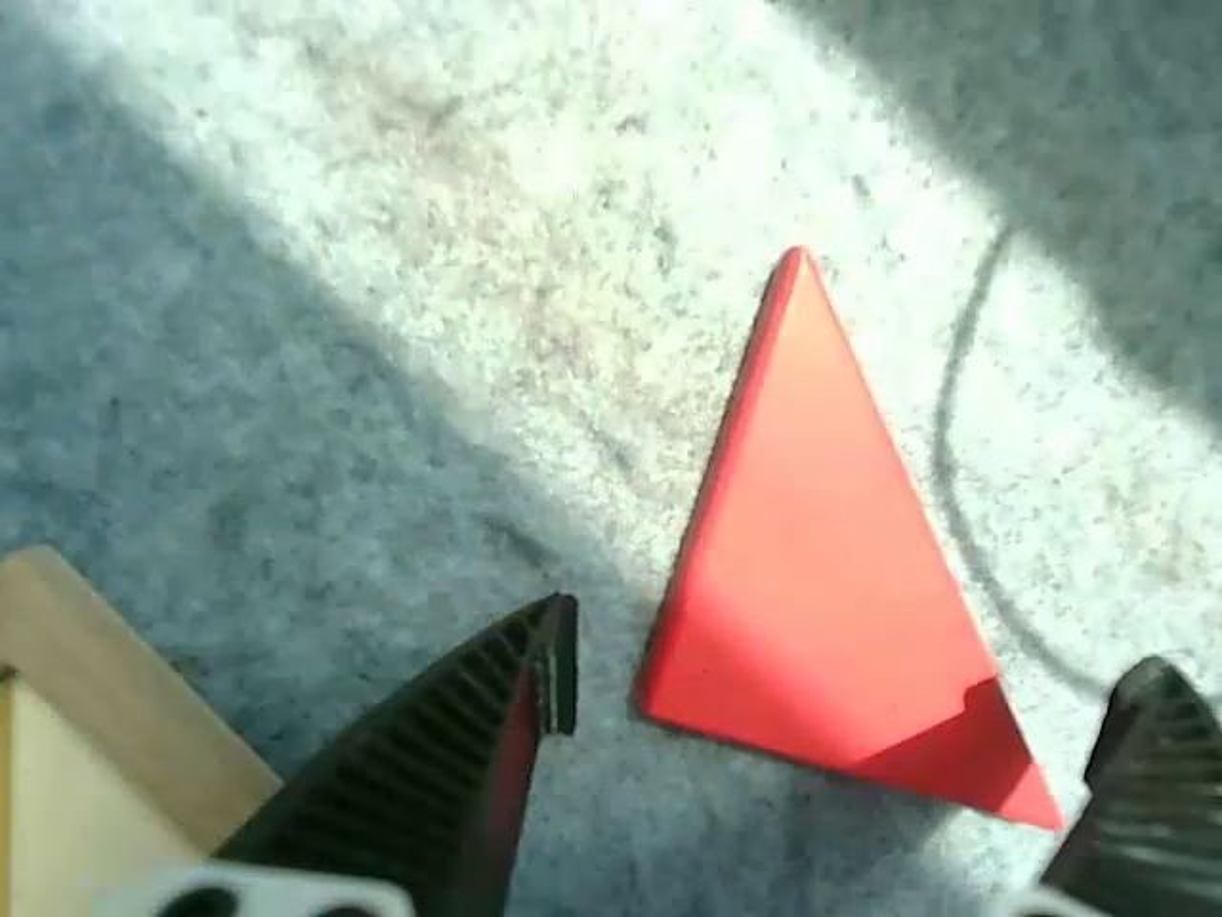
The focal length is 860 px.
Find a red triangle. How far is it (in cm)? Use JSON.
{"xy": [816, 640], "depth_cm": 12.7}
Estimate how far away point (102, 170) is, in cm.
11.3
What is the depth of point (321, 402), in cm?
12.0
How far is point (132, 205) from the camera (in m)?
0.114
